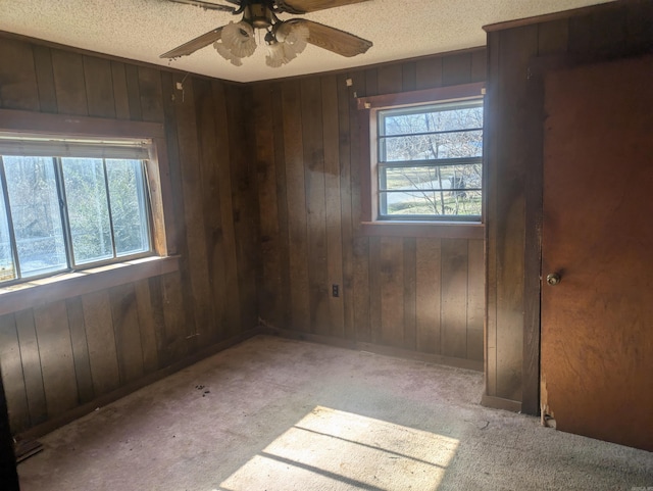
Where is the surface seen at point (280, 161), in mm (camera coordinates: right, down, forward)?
(-411, -741, 3898)

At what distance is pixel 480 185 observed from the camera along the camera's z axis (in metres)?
3.16

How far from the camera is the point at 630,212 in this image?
2.19 metres

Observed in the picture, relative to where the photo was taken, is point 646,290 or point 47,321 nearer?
point 646,290

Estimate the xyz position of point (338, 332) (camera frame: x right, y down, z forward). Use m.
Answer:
(0.10, 0.76, 3.88)

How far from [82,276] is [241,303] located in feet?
5.06

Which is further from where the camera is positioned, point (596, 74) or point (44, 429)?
point (44, 429)

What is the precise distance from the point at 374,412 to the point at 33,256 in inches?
89.3

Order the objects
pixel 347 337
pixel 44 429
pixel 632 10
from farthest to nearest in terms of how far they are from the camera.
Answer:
1. pixel 347 337
2. pixel 44 429
3. pixel 632 10

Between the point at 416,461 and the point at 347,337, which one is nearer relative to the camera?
the point at 416,461

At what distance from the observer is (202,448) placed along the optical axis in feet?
8.00

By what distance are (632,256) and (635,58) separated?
37.7 inches

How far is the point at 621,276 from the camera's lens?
2250 mm

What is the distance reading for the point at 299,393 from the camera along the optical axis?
3.04m

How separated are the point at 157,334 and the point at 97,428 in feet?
2.54

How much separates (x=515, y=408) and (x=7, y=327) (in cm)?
298

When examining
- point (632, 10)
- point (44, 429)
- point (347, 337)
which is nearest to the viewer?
point (632, 10)

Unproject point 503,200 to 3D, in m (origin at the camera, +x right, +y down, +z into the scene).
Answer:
(1.05, -0.27, 2.62)

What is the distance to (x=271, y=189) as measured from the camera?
3.99 metres

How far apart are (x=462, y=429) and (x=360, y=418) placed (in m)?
0.60

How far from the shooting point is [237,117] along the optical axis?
153 inches

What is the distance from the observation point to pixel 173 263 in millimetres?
3355

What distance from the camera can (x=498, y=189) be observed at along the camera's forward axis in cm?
262
